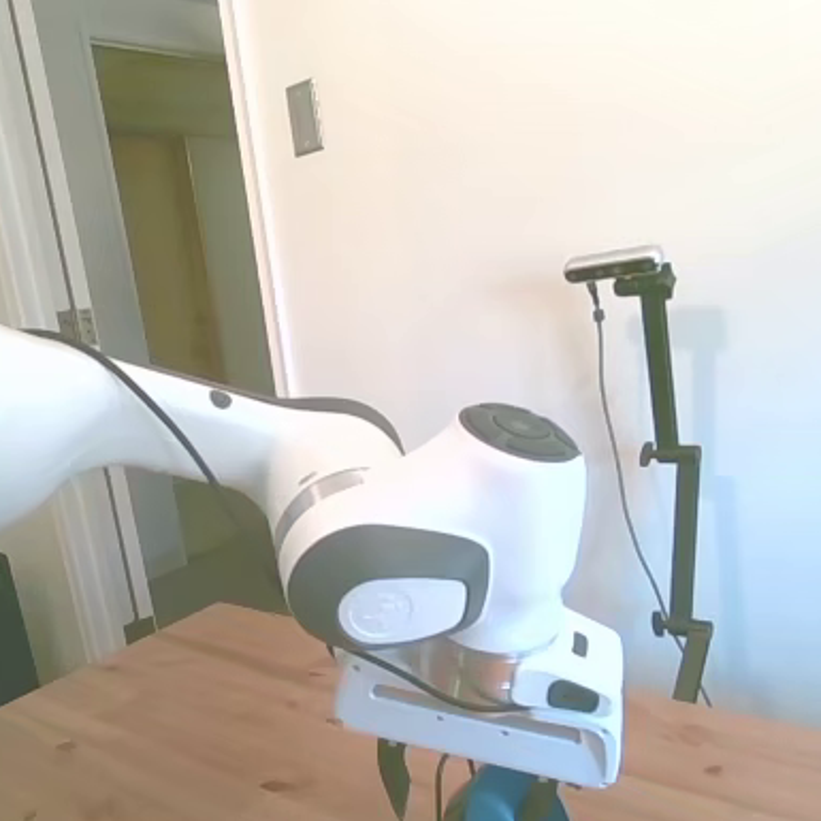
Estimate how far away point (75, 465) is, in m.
0.439
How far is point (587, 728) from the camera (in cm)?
53.7
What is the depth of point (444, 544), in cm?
44.0
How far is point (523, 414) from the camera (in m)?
0.475
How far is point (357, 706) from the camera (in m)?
0.588
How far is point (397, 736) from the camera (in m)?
0.592
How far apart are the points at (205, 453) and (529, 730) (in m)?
0.277
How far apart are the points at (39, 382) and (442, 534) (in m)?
0.212
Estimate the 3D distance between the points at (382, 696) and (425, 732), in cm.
4.0
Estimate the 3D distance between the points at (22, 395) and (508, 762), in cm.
39.4
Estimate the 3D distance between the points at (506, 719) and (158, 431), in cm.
29.2
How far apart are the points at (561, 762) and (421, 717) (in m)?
0.097
